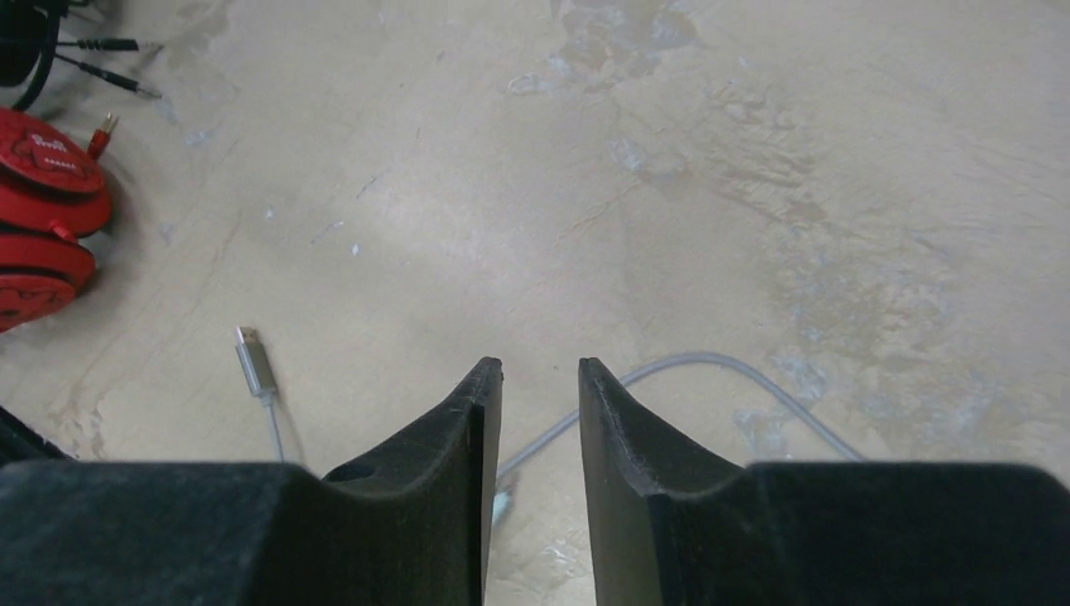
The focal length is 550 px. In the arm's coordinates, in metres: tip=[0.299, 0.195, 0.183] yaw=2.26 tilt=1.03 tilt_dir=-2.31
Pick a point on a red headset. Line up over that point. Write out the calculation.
Red headset: at (53, 192)
Going straight down, the gripper lands at: (612, 371)
Offset right in the picture ≈ -0.347 m
Offset up in the picture ≈ 0.112 m
Picture right, in the arm's axes = (cos(yaw), sin(yaw)) = (cos(2.26), sin(2.26)) = (-0.636, 0.772)
Picture up, in the arm's axes = (-sin(yaw), cos(yaw)) = (-0.772, -0.636)
Move = offset right × picture right + offset up × picture up = -0.347 × (-0.636, 0.772) + 0.112 × (-0.772, -0.636) = (0.134, -0.339) m
Goal = tip + move = (0.299, 0.195) + (0.134, -0.339) = (0.433, -0.144) m
Distance to move = √(0.134² + (-0.339)²) = 0.365 m
Lined up already (within 0.02 m)? 0.365 ≥ 0.02, so no
